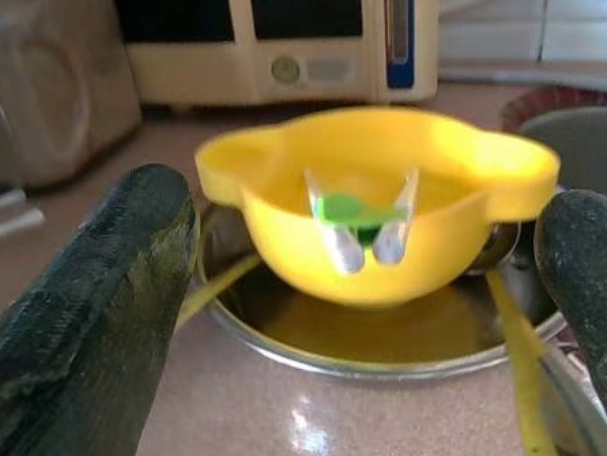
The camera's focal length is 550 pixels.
Input: For the yellow bowl @ (494, 193) to end up horizontally centred in the image, which way sideways does it need to move?
Output: left
Input: If the gripper fingers can only open to 7 in, is the yellow bowl @ (494, 193) too wide to fit between them? Answer yes or no.
Output: no
Input: Take the yellow bowl @ (494, 193) as the reference point: in the frame, is the metal bowl @ (447, 332) up or down from it?
Output: down
Input: Determine whether the metal bowl @ (447, 332) must move left or right to become horizontally centred in the image.
Output: left
